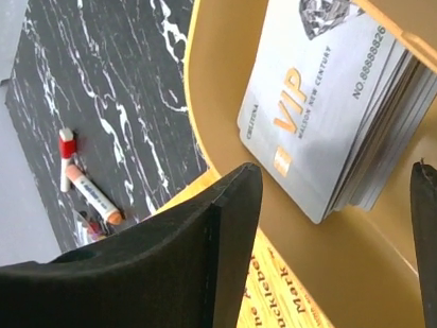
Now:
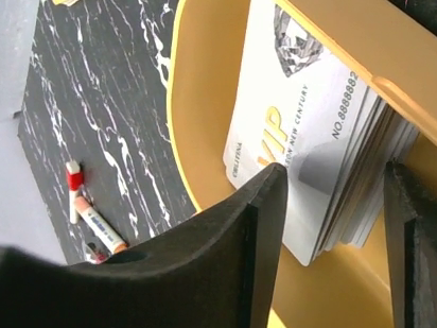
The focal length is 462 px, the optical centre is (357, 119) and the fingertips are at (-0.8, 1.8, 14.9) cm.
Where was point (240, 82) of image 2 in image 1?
[260, 44]
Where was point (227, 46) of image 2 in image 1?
[249, 8]
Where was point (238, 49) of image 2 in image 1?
[260, 11]
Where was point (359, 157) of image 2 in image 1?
[376, 118]
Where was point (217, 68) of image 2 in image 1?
[236, 31]
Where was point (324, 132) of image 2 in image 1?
[344, 92]
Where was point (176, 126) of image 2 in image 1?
[192, 89]
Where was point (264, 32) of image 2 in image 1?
out of view
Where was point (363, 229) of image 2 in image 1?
[373, 191]
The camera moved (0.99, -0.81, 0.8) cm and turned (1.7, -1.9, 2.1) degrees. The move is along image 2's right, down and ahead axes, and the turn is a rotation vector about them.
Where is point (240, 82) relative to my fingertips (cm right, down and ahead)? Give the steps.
Same point in image 1: (260, 44)
Lens distortion: small
With the camera's turn undone = (260, 44) rotated by (-1.7, 1.9, -2.1) degrees = (274, 62)
Disparity in x = 274 - 240 = 34 px
Pixels from centre = 274 - 357 = -83 px
Depth = (focal length × move right - pixels from centre × move ahead) / disparity = (462 × 0.99 - (-83) × 0.8) / 34 = (457.38 - (-66.4)) / 34 = 523.78 / 34 = 15.4 cm
Right of the camera = (x - centre x) × depth / focal length = (240 - 357) × 15.4 / 462 = -3.9 cm
Down from the camera = (y - centre y) × depth / focal length = (82 - 119) × 15.4 / 462 = -1.2 cm
From the fingertips = (right, down, depth) - fingertips = (-3.9, -1.2, 15.4) - (-0.8, 1.8, 14.9) = (-3.1, -3.0, 0.5) cm
Between the fingers? no
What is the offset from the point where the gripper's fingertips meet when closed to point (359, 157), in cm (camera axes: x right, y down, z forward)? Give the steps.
Same point in image 1: (376, 118)
Lens distortion: small
With the camera's turn undone = (376, 118) rotated by (-1.7, 1.9, -2.1) degrees = (392, 131)
Disparity in x = 392 - 359 = 33 px
Pixels from centre = 392 - 357 = 35 px
Depth = (focal length × move right - pixels from centre × move ahead) / disparity = (462 × 0.99 - 35 × 0.8) / 33 = (457.38 - 28) / 33 = 429.38 / 33 = 13.0 cm
Right of the camera = (x - centre x) × depth / focal length = (359 - 357) × 13.0 / 462 = 0.1 cm
Down from the camera = (y - centre y) × depth / focal length = (157 - 119) × 13.0 / 462 = 1.1 cm
From the fingertips = (right, down, depth) - fingertips = (0.1, 1.1, 13.0) - (-0.8, 1.8, 14.9) = (0.9, -0.7, -1.9) cm
Between the fingers? no
